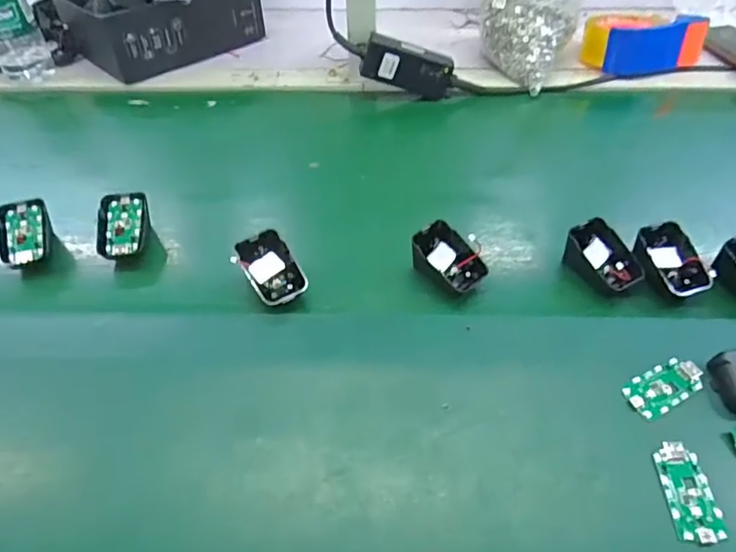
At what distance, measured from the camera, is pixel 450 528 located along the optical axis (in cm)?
35.6

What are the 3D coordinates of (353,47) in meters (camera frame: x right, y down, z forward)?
(-0.019, -0.296, 0.704)

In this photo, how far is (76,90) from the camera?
762 millimetres

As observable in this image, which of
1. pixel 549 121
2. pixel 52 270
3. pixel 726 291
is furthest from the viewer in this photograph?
pixel 549 121

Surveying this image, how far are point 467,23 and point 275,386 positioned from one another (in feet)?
2.383

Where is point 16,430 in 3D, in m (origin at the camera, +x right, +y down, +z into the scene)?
(-0.259, 0.114, 0.404)

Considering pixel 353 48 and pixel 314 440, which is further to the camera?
pixel 353 48

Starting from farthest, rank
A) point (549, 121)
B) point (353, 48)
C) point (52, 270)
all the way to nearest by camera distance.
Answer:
1. point (549, 121)
2. point (353, 48)
3. point (52, 270)

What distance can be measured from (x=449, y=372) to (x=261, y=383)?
0.486 feet

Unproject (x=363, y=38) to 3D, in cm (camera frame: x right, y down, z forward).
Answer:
(-0.6, -30.4, 69.9)

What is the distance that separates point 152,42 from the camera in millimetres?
750

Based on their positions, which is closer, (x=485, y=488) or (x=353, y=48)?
(x=485, y=488)

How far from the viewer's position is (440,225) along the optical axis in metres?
0.500

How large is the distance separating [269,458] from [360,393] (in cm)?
8.2

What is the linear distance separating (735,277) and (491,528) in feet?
1.016

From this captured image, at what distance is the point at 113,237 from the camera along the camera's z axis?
1.709ft

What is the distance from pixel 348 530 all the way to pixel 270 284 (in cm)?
21.9

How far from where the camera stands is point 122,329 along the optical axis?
477 millimetres

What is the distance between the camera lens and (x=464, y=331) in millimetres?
455

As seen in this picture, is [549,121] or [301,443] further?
[549,121]

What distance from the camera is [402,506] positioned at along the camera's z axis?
36.6cm

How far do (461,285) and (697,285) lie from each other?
20.5cm

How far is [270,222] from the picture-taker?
0.809 metres
